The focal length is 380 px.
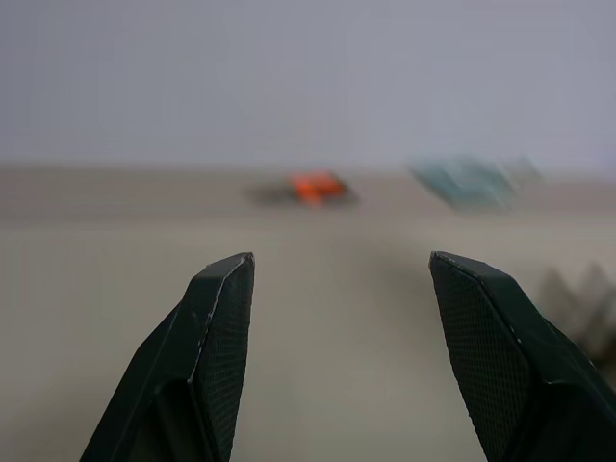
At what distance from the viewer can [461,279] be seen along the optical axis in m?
0.084

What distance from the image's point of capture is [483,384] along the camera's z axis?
73mm

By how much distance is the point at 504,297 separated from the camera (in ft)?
0.232

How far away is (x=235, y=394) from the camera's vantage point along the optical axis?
7.9 centimetres

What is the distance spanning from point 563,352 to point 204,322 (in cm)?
6.0

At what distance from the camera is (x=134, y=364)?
0.063 m

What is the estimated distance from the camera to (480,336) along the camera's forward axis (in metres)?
0.074

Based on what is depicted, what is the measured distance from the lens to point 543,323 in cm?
6.5

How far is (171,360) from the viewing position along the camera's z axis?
0.200 feet

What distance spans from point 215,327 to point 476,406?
0.055 meters

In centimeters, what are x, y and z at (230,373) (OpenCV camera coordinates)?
(-1.5, 2.8, 7.5)

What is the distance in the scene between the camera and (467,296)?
8.0cm

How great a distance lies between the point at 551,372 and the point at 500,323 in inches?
0.43

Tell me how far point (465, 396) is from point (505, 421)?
0.055 ft

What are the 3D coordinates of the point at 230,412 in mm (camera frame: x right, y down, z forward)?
(-15, 36, 74)

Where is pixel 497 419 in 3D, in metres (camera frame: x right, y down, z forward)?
(0.034, 0.034, 0.068)
